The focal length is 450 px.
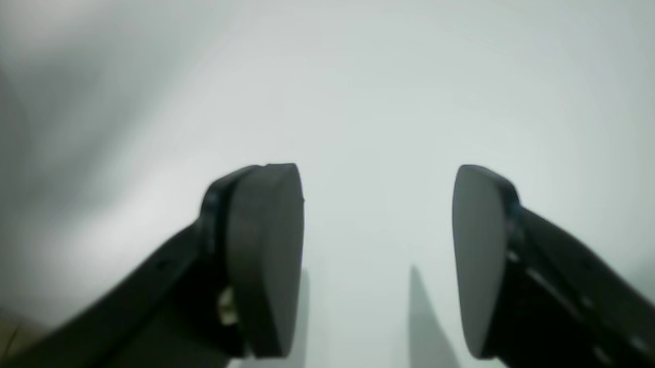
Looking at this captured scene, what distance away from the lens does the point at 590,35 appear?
184 mm

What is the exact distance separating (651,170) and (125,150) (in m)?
0.227

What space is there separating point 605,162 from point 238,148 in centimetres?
15.6

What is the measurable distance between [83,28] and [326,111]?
0.424 feet

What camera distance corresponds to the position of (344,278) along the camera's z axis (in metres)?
0.183

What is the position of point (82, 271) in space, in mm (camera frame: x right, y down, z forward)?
(-105, 39, 214)

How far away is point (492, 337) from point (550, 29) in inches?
6.20

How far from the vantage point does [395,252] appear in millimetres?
180

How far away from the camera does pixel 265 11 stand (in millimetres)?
225

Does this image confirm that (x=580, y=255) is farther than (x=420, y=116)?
No

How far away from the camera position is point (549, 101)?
0.182 metres

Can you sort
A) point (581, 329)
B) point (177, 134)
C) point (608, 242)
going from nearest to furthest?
point (581, 329) < point (608, 242) < point (177, 134)

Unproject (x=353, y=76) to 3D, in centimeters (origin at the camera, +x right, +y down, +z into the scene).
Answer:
(1.2, -4.7, 20.7)

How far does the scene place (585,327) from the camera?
0.058 meters

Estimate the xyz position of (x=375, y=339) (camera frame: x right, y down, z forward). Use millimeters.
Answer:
(19, 61, 172)

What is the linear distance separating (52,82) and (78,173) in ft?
0.159

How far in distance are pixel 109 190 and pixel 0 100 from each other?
0.241 feet

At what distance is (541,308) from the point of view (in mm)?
69

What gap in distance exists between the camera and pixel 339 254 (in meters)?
0.186

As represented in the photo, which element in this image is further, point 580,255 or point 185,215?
point 185,215

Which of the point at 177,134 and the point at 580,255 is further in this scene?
the point at 177,134

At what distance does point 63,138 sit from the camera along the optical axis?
9.11 inches

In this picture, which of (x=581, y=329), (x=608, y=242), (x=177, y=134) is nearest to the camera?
(x=581, y=329)
